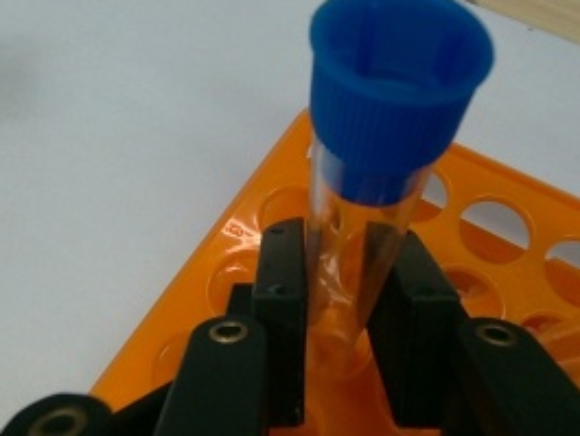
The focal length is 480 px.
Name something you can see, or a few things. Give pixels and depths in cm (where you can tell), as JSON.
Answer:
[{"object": "orange rack", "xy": [578, 259], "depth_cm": 12.1}, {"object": "blue-capped tube", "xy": [377, 193]}]

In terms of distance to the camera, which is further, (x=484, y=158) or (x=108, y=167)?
(x=108, y=167)

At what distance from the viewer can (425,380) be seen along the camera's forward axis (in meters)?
0.073

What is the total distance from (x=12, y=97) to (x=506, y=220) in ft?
0.662

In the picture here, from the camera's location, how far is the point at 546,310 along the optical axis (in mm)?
111

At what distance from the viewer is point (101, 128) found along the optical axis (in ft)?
0.644

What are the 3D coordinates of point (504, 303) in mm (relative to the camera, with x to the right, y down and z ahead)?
(50, 20, 112)

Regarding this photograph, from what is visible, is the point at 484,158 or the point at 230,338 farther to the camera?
the point at 484,158

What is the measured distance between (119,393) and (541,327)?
3.76 inches

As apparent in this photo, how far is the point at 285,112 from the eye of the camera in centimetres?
19.8

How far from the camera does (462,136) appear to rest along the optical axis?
0.190 metres

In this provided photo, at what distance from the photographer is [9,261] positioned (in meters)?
0.170

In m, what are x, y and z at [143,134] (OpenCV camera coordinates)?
(-0.060, -0.034, 0.194)

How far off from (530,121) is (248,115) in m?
0.115

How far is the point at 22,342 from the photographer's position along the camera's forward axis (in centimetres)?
15.7

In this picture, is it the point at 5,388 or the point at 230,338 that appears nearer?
the point at 230,338

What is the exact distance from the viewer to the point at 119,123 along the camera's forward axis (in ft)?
0.647

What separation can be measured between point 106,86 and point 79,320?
0.104 m
